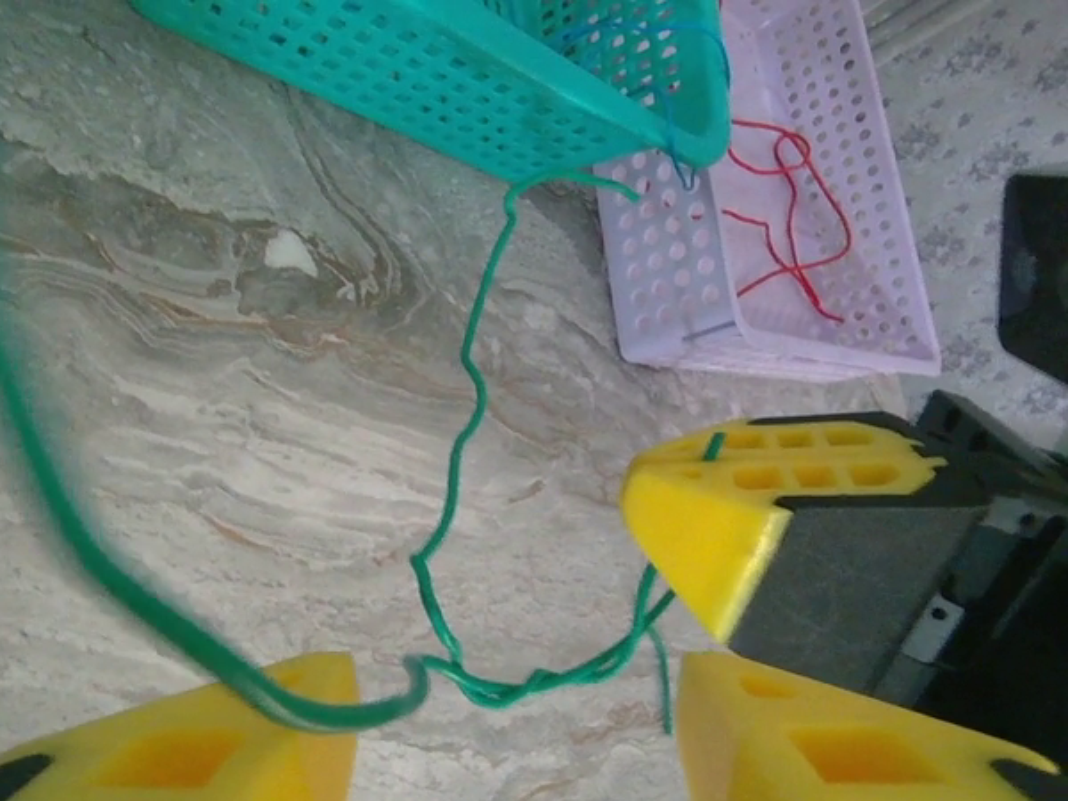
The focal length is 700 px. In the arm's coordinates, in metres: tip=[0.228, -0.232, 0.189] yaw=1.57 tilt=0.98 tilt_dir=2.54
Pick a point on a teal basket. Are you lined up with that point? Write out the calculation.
Teal basket: pixel (465, 75)
Where the gripper would land if it went straight down: (164, 666)
Error right in the picture ~ 0.054 m
Error up in the picture ~ 0.208 m
Picture right, in the arm's axes = (cos(yaw), sin(yaw)) = (cos(1.57), sin(1.57)) = (0.001, 1.000)
Picture up, in the arm's axes = (-sin(yaw), cos(yaw)) = (-1.000, 0.001)
Move = error right * picture right + error up * picture up = 0.054 * (0.001, 1.000) + 0.208 * (-1.000, 0.001) = (-0.208, 0.054) m
Target = tip + move = (0.228, -0.232) + (-0.208, 0.054) = (0.020, -0.178) m
Length of the move = sqrt((-0.208)**2 + 0.054**2) = 0.215 m
Lined up (within 0.02 m)? 0.215 >= 0.02, so no
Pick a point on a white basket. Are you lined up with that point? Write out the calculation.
White basket: pixel (682, 258)
Where the gripper would land if it went straight down: (164, 666)
Error right in the picture ~ 0.199 m
Error up in the picture ~ 0.193 m
Picture right, in the arm's axes = (cos(yaw), sin(yaw)) = (cos(1.57), sin(1.57)) = (0.001, 1.000)
Picture up, in the arm's axes = (-sin(yaw), cos(yaw)) = (-1.000, 0.001)
Move = error right * picture right + error up * picture up = 0.199 * (0.001, 1.000) + 0.193 * (-1.000, 0.001) = (-0.193, 0.199) m
Target = tip + move = (0.228, -0.232) + (-0.193, 0.199) = (0.035, -0.033) m
Length of the move = sqrt((-0.193)**2 + 0.199**2) = 0.277 m
Lined up (within 0.02 m)? 0.277 >= 0.02, so no
